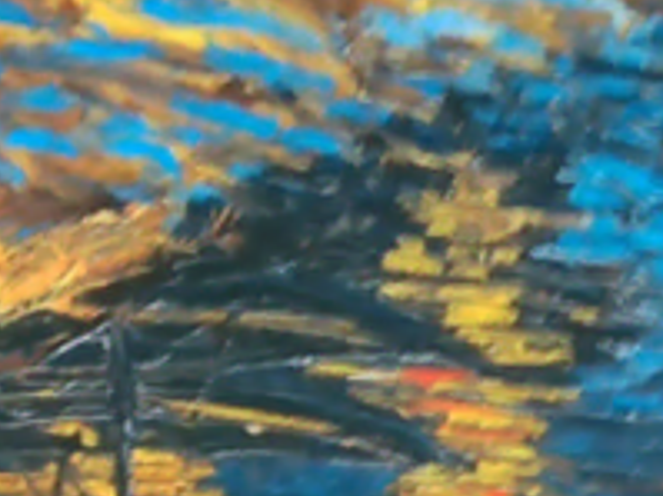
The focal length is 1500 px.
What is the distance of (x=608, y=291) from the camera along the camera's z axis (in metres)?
0.50

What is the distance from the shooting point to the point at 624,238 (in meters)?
0.50

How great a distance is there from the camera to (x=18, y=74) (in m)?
0.54

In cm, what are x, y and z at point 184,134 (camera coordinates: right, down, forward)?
(-4.9, -3.8, 52.9)

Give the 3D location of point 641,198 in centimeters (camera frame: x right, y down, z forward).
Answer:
(10.3, -1.7, 49.8)

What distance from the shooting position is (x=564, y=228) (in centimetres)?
50.4

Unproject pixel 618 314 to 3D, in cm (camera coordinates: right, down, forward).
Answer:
(9.6, 2.3, 50.2)

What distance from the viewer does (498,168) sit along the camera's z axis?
50.8 cm

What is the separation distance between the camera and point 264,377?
528mm

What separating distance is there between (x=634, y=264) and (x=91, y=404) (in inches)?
7.60

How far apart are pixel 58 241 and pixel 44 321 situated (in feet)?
0.09

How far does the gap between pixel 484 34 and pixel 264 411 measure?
149 mm

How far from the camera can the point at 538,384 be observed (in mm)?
508

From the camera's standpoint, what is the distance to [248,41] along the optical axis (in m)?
0.52

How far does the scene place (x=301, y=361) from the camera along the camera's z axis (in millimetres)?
525

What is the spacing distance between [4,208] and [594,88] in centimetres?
20.5

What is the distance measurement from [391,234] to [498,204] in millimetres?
38
